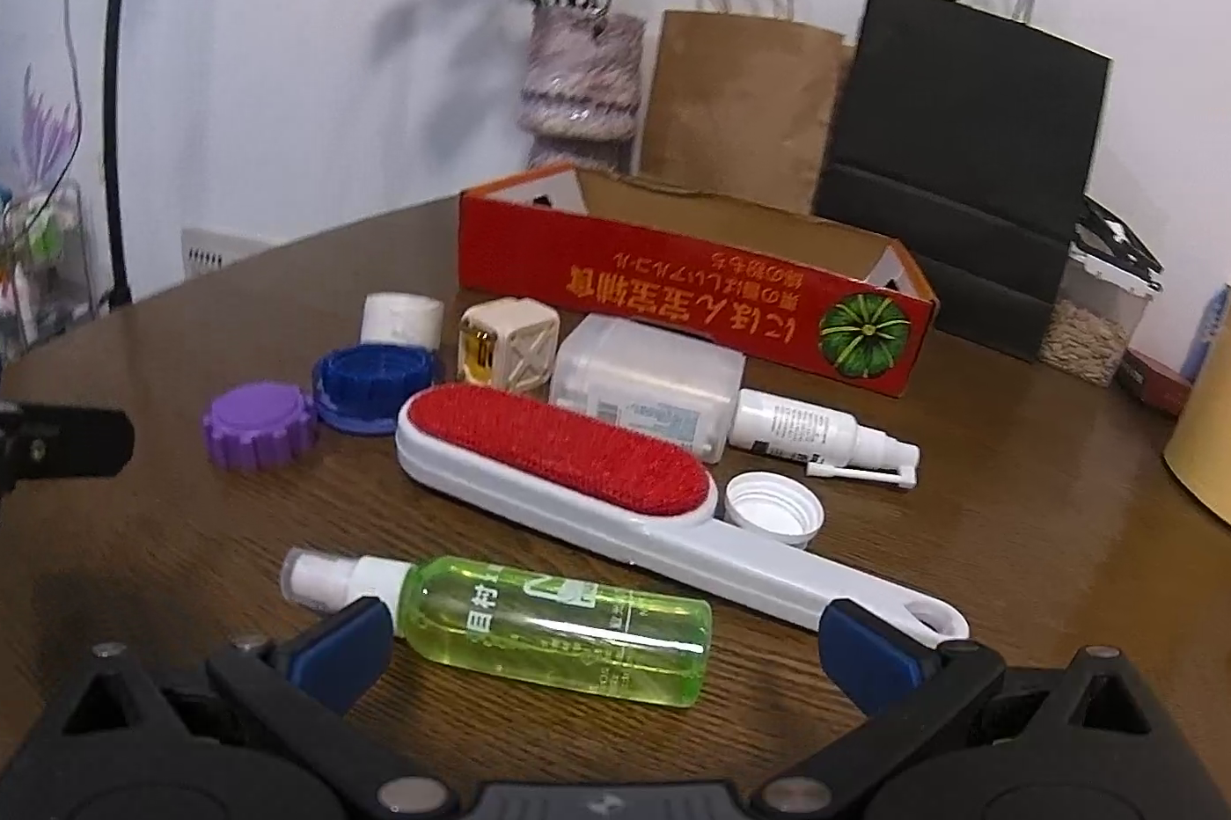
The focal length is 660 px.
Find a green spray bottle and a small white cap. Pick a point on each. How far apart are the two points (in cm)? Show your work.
Green spray bottle: at (462, 613), depth ≈ 17.1 cm
Small white cap: at (774, 506), depth ≈ 25.4 cm
Gap across the image ≈ 10.8 cm
Depth gap = 25.4 - 17.1 = 8.3 cm
Total distance = sqrt(gap across the image^2 + depth gap^2) = sqrt(10.8^2 + 8.3^2) = 13.6 cm
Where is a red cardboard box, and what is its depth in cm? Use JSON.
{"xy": [804, 291], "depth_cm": 38.8}
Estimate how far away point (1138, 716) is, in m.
0.06
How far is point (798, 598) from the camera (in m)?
0.21
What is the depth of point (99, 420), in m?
0.13
